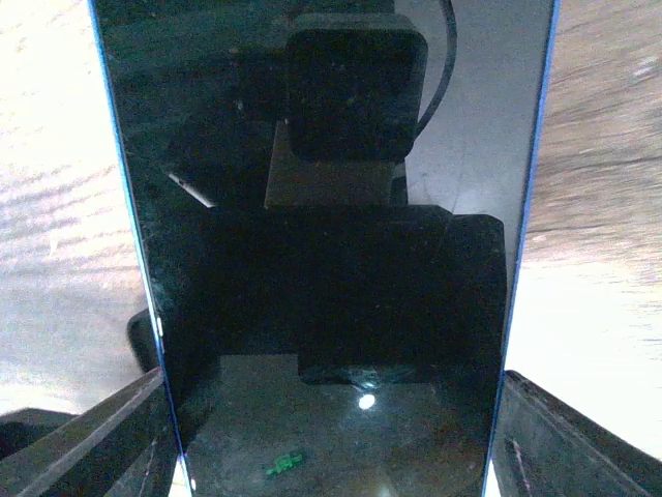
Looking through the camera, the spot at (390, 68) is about 64 mm away.
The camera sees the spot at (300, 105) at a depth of 66 mm.
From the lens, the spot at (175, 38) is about 63 mm away.
